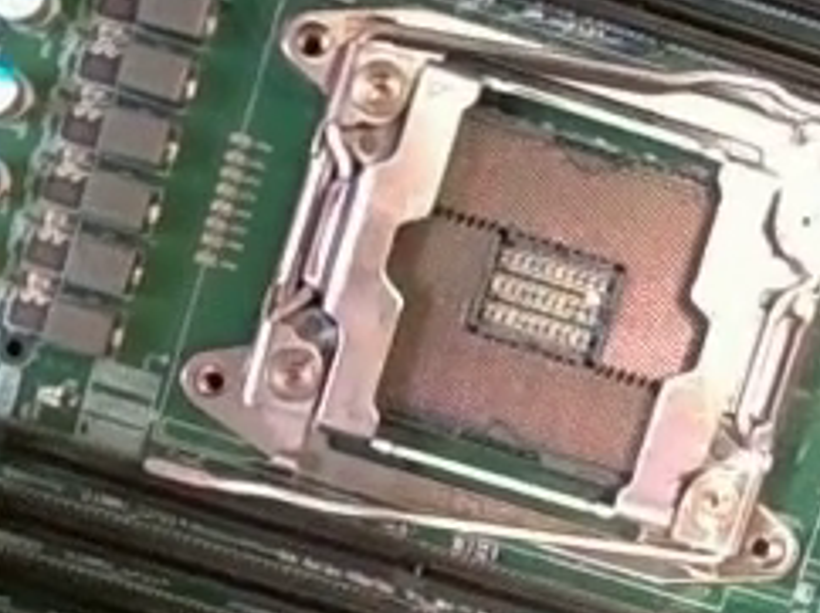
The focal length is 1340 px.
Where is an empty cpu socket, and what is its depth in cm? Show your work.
Location: (516, 282)
Endpoints: (391, 254), (700, 333)
Size in the image = √((700 - 391)² + (333 - 254)²) = 319 px
Physical size ≈ 5.1 cm
Depth = focal length · physical size / size in the image = 1340 · 5.1 / 319 = 21.4 cm
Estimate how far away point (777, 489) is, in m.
0.215
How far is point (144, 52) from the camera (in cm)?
20.5
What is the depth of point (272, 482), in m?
0.216
